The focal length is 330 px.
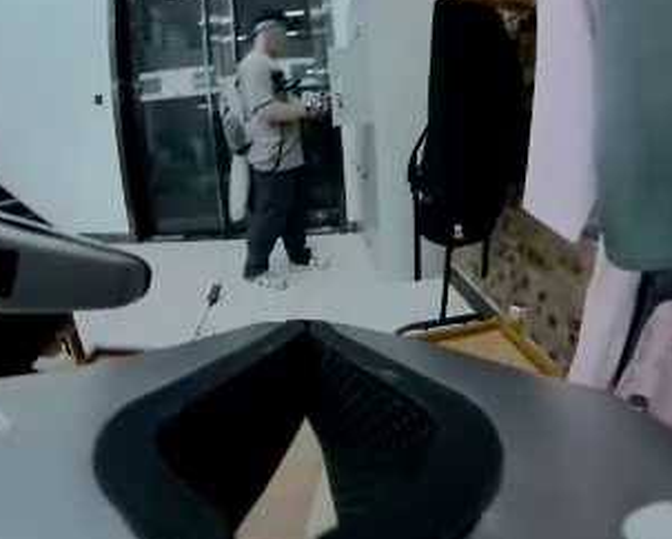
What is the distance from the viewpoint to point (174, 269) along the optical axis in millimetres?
2360

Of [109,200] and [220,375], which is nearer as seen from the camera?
[220,375]

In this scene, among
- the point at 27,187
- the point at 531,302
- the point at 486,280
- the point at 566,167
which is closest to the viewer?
the point at 566,167

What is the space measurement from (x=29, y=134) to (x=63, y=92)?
0.559 m

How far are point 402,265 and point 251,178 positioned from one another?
3.412ft

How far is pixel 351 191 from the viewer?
105.97 inches

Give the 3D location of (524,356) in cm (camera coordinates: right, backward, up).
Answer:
(26.8, -47.3, -13.6)

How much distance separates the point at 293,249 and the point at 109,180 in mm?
1813

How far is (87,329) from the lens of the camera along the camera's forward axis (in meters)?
1.688

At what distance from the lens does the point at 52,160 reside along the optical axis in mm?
2362

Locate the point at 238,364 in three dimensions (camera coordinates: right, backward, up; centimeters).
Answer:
(-2.5, -8.8, -2.5)

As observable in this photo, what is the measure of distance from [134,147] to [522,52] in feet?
9.701

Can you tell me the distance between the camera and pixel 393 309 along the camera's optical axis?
1819 mm

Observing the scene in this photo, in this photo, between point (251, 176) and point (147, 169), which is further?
point (147, 169)

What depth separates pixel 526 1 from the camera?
742mm

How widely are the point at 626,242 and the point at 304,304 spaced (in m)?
1.715

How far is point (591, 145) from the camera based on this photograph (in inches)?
12.42

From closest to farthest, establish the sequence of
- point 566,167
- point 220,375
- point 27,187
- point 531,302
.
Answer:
point 220,375
point 566,167
point 531,302
point 27,187

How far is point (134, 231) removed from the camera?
2722 mm

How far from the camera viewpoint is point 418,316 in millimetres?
1742

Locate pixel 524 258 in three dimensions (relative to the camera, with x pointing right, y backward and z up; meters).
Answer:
(0.724, -1.236, 0.011)

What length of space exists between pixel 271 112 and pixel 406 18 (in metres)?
0.901

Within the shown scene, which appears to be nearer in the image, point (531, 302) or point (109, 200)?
point (531, 302)
